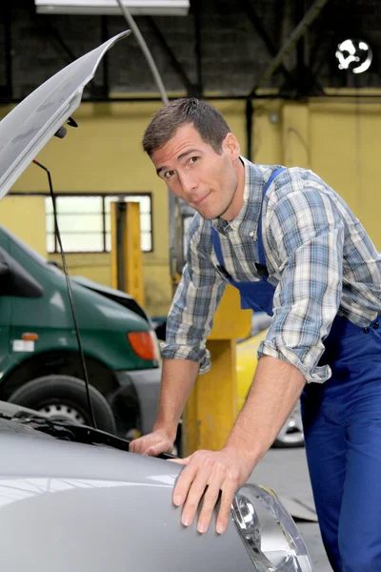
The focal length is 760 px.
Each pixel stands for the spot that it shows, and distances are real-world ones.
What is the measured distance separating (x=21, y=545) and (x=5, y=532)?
0.03 m

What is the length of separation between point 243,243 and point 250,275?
12 centimetres

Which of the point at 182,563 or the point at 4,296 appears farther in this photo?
the point at 4,296

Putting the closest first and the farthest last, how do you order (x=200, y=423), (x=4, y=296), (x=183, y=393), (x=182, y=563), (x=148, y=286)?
(x=182, y=563)
(x=183, y=393)
(x=200, y=423)
(x=4, y=296)
(x=148, y=286)

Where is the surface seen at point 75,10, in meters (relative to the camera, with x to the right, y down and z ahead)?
(-1.27, -3.03, 8.38)

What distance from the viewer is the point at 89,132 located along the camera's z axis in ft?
43.8

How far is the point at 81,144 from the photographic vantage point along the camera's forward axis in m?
13.3

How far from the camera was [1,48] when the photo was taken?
13.3 metres

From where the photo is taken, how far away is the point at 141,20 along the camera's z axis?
13469 mm

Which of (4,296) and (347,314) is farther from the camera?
(4,296)

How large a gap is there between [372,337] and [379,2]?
13412 mm

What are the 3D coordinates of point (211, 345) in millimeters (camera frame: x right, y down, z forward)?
(111, 308, 3932)

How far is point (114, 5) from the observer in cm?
843

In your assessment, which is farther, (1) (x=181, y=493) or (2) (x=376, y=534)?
(2) (x=376, y=534)

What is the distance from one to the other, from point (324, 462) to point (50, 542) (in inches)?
42.9

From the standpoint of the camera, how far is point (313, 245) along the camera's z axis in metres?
1.70

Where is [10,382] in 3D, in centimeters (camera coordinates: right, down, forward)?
(-118, 64, 498)

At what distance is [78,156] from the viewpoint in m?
13.3

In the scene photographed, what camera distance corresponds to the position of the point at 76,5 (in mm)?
8164

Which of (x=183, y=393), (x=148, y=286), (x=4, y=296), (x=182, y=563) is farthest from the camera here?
(x=148, y=286)

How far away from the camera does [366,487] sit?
174cm

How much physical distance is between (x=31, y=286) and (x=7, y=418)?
3199 millimetres

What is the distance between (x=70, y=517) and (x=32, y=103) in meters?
0.90
